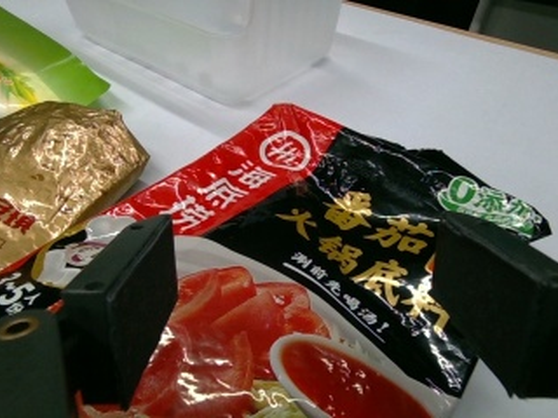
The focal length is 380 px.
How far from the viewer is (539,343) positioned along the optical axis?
63mm

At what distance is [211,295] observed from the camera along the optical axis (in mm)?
117

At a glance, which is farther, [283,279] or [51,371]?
[283,279]

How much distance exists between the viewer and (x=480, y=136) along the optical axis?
0.258 metres

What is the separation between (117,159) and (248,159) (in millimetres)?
67

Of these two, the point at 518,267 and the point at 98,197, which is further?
the point at 98,197

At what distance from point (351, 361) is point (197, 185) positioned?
0.098m

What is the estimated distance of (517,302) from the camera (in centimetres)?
6.6

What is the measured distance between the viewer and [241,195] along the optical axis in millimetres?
168

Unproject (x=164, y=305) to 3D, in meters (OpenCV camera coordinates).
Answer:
(-0.025, 0.021, 0.082)

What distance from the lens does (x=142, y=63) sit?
0.309m

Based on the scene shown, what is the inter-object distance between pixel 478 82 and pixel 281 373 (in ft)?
1.001

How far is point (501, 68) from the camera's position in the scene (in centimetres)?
33.3

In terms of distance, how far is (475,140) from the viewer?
25.5cm

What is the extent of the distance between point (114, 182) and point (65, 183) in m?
0.021

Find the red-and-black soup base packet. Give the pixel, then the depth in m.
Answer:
[323,227], 0.159 m

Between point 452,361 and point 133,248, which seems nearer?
point 133,248

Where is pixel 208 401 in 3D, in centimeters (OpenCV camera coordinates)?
(-1.8, 4.8, 9.4)
